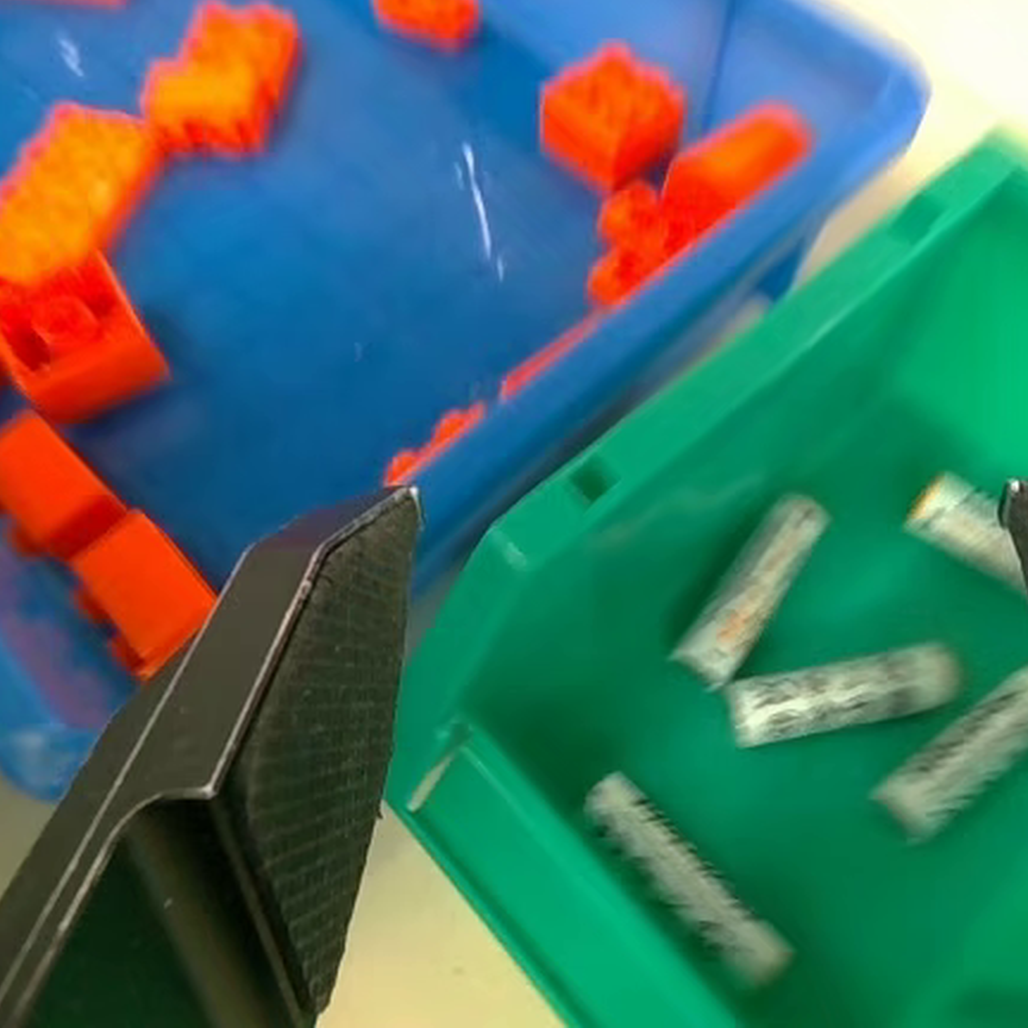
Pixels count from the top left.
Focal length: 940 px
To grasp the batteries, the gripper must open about 0.6 inches.
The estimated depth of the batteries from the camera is 8.0 inches.
